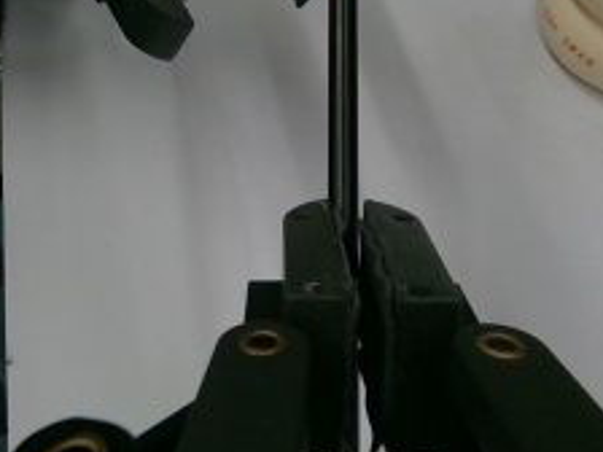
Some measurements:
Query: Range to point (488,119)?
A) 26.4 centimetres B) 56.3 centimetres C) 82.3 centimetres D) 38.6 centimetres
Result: A)
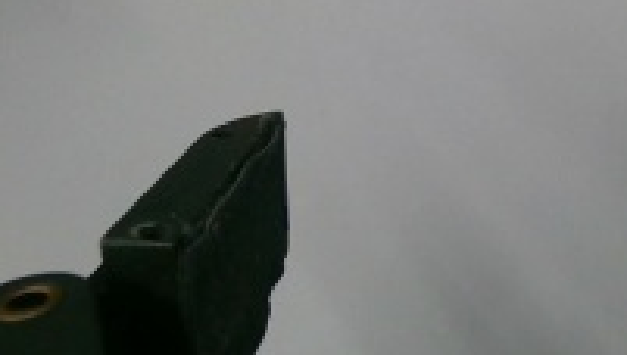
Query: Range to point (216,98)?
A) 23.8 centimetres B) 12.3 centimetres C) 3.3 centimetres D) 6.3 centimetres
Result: A)
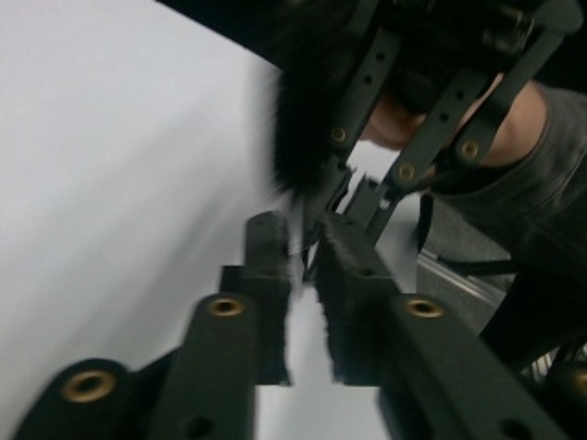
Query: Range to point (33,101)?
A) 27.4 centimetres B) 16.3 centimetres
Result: A)
